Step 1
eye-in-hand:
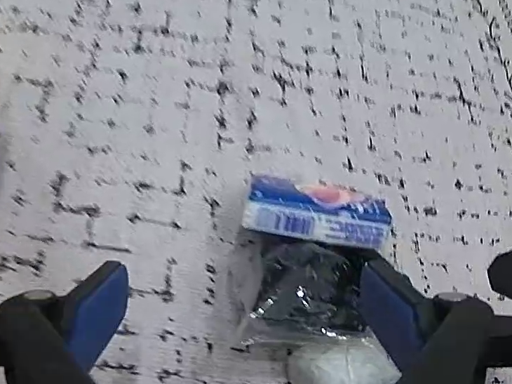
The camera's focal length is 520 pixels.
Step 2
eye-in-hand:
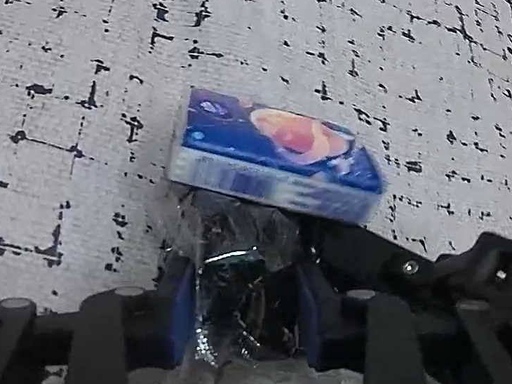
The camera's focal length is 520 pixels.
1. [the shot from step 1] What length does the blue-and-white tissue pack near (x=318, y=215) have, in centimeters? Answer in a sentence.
End to end, the blue-and-white tissue pack near (x=318, y=215) spans about 7.2 centimeters.
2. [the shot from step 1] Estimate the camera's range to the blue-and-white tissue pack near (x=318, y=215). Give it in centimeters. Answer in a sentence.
The depth at the blue-and-white tissue pack near (x=318, y=215) is 24.6 centimeters.
